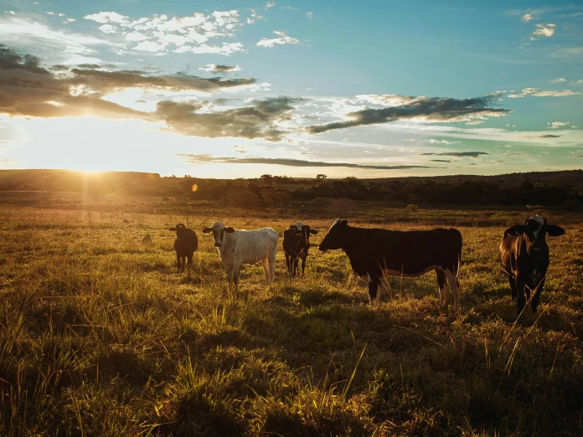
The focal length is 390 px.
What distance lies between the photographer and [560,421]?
384 cm

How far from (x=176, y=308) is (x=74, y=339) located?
6.07ft

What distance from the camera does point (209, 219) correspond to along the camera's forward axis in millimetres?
34386

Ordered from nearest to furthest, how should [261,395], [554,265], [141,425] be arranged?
[141,425], [261,395], [554,265]

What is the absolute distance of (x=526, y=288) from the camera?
7.95 metres

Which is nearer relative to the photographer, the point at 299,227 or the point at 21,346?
the point at 21,346

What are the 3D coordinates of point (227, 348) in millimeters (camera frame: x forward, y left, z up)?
(5411, 895, -1822)

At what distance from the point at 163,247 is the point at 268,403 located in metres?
14.6

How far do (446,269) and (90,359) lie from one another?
22.1ft

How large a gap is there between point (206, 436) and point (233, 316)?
2903mm

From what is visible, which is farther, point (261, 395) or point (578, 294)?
point (578, 294)

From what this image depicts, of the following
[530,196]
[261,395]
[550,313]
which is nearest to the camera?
[261,395]

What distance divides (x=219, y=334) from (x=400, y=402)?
2758mm

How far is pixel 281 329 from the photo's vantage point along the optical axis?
6.31 meters

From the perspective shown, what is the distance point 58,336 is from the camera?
5269 mm

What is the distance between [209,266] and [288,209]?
4077cm

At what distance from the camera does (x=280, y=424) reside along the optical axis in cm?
366

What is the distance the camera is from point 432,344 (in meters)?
5.68

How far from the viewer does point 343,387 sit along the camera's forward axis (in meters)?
4.52

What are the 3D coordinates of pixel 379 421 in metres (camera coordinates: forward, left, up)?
(3.97, -0.90, -2.09)

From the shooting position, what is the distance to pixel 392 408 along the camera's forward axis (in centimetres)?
417

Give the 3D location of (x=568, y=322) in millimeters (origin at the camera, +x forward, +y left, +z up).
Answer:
(6520, -4703, -1773)

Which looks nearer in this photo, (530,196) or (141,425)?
(141,425)
